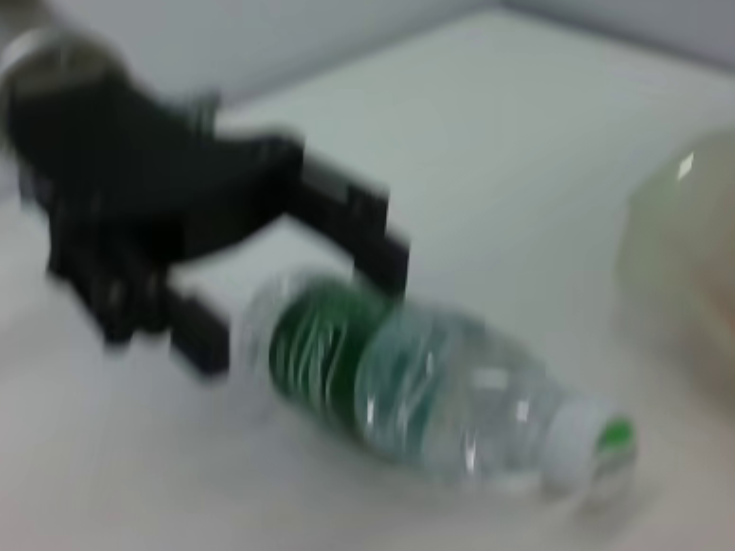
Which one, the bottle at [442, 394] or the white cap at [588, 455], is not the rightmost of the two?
the bottle
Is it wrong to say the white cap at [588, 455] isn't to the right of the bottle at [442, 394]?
yes
